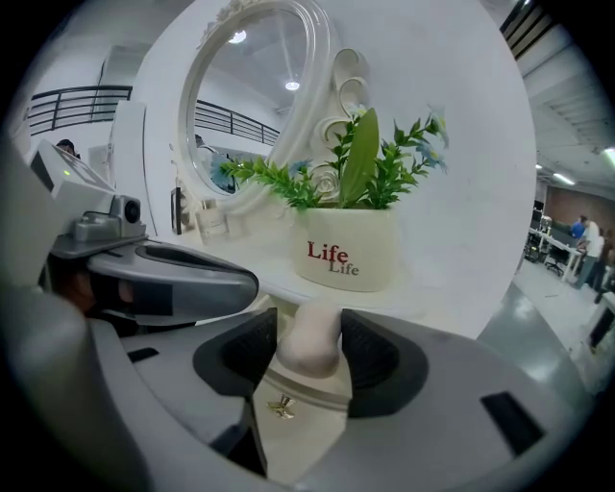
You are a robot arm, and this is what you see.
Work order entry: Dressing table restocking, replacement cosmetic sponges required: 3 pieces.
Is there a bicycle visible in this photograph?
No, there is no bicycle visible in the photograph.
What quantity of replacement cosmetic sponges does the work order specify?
3 pieces
Checking: how far is the surface at (356, 270) from my camera right now in meters? No need to be exact.
0.12 metres
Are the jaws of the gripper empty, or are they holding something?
The jaws are holding a small, pale, rounded object.
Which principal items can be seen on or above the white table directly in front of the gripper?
Oval mirror, potted greenery, small bottle
How far does the plant pot at pixel (345, 260) lie from the point of view of this shot in meters? No need to be exact.
0.12 metres
Taking the surface at (312, 278) as the reference, how far behind it is the surface at (308, 151) in depth in meters? No need to be exact.
0.06 metres
